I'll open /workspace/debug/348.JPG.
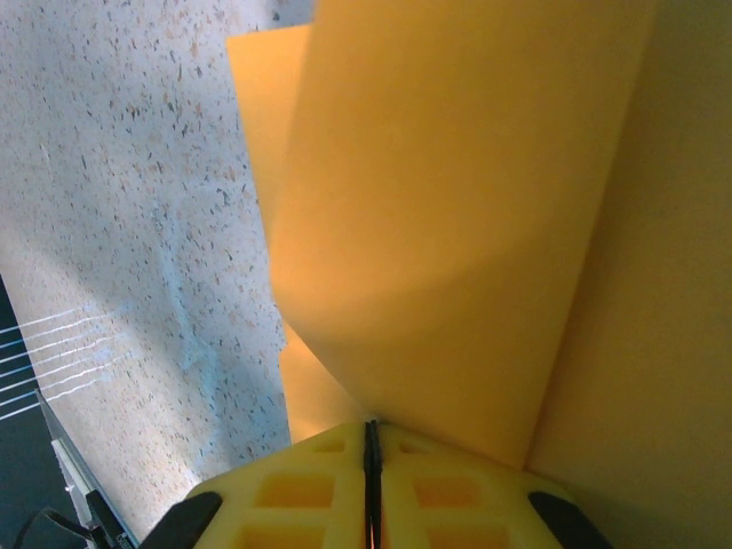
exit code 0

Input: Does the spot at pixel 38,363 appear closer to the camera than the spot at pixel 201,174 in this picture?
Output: No
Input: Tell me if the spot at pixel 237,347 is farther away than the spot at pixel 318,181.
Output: Yes
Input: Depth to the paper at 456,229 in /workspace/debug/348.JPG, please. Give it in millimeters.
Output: 63 mm
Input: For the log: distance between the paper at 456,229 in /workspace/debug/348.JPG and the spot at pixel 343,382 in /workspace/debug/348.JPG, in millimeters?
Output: 42 mm
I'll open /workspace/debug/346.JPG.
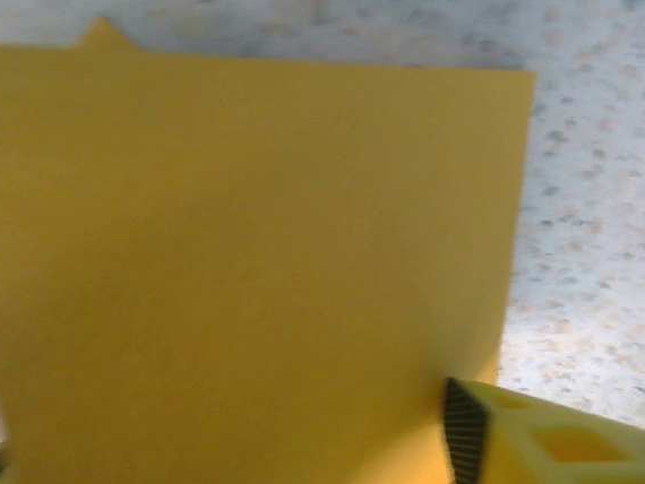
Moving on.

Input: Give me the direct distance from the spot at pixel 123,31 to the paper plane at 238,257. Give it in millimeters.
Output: 42 mm
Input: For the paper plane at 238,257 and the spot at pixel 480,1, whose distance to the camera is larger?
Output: The spot at pixel 480,1
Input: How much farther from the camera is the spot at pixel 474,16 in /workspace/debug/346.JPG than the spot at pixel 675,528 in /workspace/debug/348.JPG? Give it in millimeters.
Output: 29 mm
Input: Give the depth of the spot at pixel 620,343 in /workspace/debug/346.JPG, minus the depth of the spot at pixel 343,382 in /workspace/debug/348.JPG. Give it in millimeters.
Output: 44 mm
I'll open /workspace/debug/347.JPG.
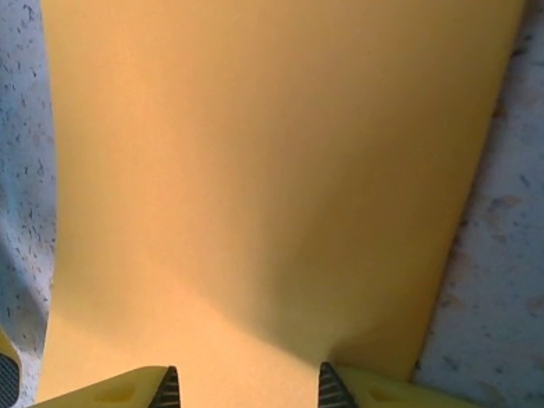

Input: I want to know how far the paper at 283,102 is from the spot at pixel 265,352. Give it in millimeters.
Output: 48 mm
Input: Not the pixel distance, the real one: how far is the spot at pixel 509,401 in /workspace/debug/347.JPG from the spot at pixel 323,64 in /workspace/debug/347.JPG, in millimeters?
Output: 53 mm
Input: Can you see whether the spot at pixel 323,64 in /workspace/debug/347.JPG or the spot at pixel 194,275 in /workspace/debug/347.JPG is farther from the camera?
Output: The spot at pixel 194,275 in /workspace/debug/347.JPG
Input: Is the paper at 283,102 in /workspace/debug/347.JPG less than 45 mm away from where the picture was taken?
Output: No
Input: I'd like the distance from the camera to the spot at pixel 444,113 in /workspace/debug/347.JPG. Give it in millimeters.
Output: 69 mm
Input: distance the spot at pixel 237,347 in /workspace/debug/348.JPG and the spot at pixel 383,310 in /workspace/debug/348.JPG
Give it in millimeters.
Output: 68 mm
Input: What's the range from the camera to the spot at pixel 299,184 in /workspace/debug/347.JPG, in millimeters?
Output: 87 mm
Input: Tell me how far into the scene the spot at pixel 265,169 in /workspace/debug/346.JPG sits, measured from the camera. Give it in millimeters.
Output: 61 mm
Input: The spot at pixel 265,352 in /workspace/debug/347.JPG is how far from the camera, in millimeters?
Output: 104 mm
